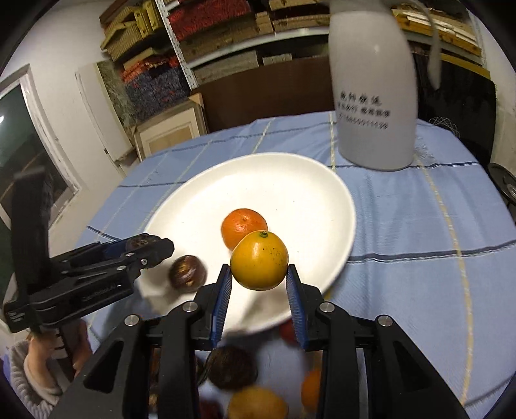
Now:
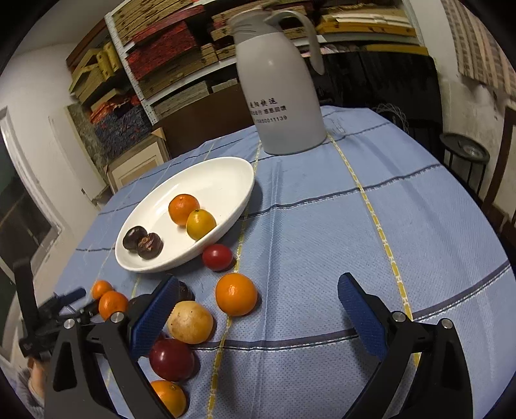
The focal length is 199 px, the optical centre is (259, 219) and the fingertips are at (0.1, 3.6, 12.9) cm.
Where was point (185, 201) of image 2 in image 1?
[250, 223]
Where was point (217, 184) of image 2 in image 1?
[287, 193]
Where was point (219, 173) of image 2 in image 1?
[288, 177]
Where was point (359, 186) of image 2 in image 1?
[457, 248]
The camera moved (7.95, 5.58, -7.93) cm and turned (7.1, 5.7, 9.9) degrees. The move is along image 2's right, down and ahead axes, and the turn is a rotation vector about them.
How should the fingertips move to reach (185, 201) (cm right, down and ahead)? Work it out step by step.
Same point in image 1: (250, 223)
Lens distortion: small
Without the rotation = (250, 223) rotated by (-7.1, -5.7, -9.9) degrees = (233, 251)
Disparity in y = 251 - 201 = 50 px
Pixels from centre = 251 - 219 = 32 px
Depth = (focal length * move down - pixels from centre * move ahead) / disparity = (199 * 5.58 - 32 * (-7.93)) / 50 = (1110.42 - (-253.76)) / 50 = 1364.18 / 50 = 27.3 cm
Right of the camera: about -10.6 cm
Down from the camera: about -2.7 cm
From the fingertips = (right, down, depth) - fingertips = (-10.6, -2.7, 27.3) - (0.1, 3.6, 12.9) = (-10.7, -6.3, 14.4) cm
Between the fingers? no
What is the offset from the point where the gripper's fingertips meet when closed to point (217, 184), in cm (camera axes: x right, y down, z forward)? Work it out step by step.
Same point in image 1: (287, 193)
Lens distortion: small
Without the rotation = (287, 193) rotated by (-7.1, -5.7, -9.9) degrees = (264, 215)
Disparity in x = 264 - 217 = 47 px
Pixels from centre = 264 - 259 = 5 px
Depth = (focal length * move right - pixels from centre * move ahead) / disparity = (199 * 7.95 - 5 * (-7.93)) / 47 = (1582.05 - (-39.65)) / 47 = 1621.7 / 47 = 34.5 cm
Right of the camera: about -7.5 cm
Down from the camera: about -6.2 cm
From the fingertips = (right, down, depth) - fingertips = (-7.5, -6.2, 34.5) - (0.1, 3.6, 12.9) = (-7.6, -9.8, 21.6) cm
Between the fingers? no
